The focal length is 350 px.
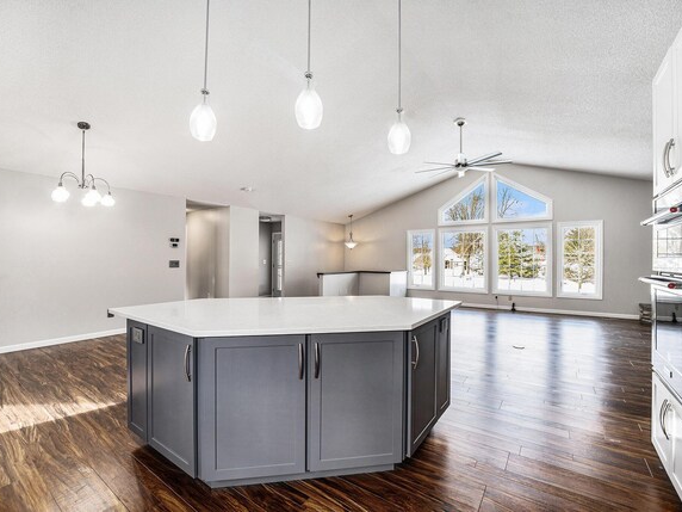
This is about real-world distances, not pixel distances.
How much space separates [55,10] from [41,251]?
3.50 m

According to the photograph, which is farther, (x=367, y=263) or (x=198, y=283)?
(x=367, y=263)

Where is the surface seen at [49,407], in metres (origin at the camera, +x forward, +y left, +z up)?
(2.76, 2.40, -1.25)

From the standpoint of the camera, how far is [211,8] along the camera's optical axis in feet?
8.85

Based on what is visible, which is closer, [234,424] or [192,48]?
[234,424]

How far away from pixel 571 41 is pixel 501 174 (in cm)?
572

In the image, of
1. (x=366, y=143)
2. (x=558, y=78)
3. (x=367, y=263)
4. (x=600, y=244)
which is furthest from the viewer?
(x=367, y=263)

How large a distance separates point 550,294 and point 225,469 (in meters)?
8.00

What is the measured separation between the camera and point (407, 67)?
150 inches

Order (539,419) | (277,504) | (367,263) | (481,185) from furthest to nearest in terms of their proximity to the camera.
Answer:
(367,263), (481,185), (539,419), (277,504)

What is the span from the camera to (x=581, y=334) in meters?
5.63

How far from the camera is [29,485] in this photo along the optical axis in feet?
5.92

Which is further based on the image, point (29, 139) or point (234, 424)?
point (29, 139)

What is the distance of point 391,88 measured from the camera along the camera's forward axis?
4216mm

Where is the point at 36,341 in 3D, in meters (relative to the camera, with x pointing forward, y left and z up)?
(4.60, 4.20, -1.18)

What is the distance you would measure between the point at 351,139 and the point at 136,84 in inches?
119

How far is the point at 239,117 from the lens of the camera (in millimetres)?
4316

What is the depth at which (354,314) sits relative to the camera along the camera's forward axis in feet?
7.13

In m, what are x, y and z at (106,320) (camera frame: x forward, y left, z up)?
(5.36, 3.73, -1.02)

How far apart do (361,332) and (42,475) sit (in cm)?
198

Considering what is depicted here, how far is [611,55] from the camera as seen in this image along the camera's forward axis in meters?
3.09

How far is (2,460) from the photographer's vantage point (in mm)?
2024

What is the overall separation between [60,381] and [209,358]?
9.03ft
